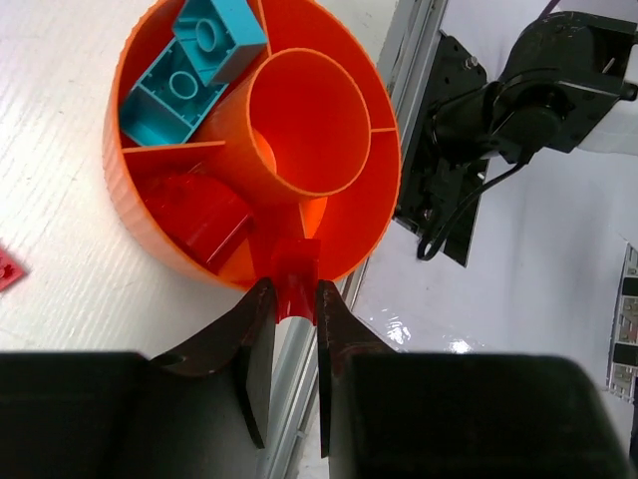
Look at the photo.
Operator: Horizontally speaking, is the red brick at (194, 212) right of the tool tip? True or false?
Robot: False.
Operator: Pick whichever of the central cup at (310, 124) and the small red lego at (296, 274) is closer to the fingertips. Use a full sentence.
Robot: Among the central cup at (310, 124) and the small red lego at (296, 274), the end effector's fingertips are closer to the small red lego.
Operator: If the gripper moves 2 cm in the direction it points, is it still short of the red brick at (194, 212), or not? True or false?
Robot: True.
